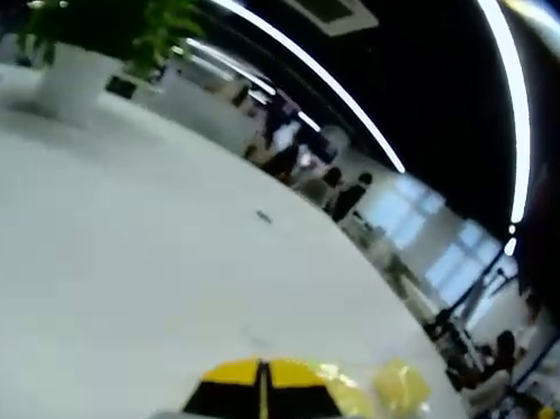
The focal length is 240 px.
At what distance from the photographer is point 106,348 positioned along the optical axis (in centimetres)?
8.2

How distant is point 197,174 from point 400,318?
0.63 meters

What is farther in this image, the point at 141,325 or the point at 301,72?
the point at 301,72

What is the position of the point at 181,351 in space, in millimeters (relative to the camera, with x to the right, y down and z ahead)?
(-60, 85, 116)

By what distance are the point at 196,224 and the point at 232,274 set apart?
0.08 metres

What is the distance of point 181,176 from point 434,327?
1.10 m

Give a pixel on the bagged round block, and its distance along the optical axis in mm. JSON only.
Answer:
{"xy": [402, 389], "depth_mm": 169}

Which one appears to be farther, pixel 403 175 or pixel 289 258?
pixel 403 175

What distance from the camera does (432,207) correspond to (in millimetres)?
4198

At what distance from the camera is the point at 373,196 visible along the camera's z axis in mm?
5246

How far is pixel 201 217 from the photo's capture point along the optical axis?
0.29 metres

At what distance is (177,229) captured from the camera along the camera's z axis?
0.750 ft

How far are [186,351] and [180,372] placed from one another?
0.056ft

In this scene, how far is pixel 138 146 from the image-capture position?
0.35m

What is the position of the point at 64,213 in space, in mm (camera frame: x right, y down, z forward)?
(-170, -6, 130)

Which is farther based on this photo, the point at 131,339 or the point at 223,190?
the point at 223,190

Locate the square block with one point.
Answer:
[342, 388]

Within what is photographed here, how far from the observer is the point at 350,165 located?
6.05 meters

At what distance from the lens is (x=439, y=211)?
4.06m
